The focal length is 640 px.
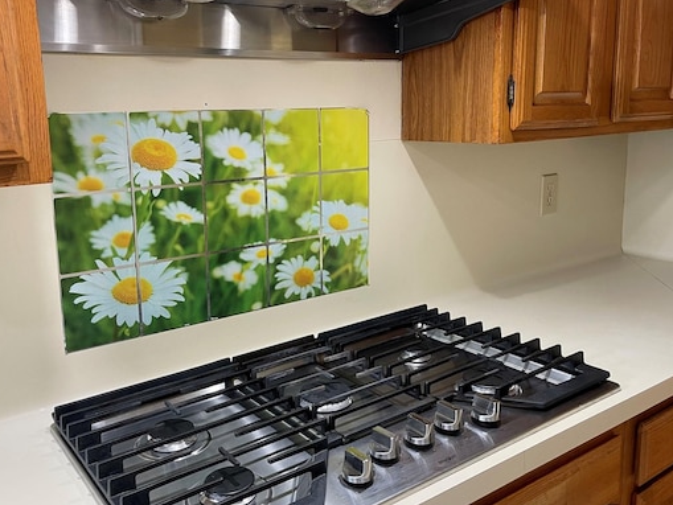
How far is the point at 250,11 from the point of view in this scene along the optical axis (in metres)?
1.22

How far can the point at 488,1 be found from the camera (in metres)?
1.24

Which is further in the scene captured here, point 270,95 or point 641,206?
point 641,206

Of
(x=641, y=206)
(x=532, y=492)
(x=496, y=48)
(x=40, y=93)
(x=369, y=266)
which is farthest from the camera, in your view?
(x=641, y=206)

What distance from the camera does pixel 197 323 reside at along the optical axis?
50.2 inches

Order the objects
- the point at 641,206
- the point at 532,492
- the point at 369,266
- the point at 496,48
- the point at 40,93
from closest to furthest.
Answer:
the point at 40,93 → the point at 532,492 → the point at 496,48 → the point at 369,266 → the point at 641,206

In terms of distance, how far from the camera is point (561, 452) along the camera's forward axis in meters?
1.07

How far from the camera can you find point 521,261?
1.88 m

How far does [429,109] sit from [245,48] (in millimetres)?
443

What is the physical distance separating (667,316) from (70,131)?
1380 mm

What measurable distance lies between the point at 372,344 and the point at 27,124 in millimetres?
844

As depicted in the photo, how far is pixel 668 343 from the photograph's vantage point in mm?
1407

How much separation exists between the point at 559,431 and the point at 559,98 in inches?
27.4

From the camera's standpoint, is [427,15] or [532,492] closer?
[532,492]

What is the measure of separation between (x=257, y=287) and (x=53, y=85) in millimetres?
556

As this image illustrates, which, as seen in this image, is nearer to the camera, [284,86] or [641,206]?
[284,86]

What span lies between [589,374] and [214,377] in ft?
2.24

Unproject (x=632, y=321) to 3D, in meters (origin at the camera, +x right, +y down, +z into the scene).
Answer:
(0.68, 0.16, 1.54)

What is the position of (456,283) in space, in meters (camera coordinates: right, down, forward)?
(0.32, 0.08, 1.72)

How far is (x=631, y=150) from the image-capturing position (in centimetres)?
213

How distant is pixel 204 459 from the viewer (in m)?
0.99

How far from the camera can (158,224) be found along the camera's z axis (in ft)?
3.91

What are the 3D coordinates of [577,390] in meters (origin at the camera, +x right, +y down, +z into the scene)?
(0.41, 0.24, 1.15)
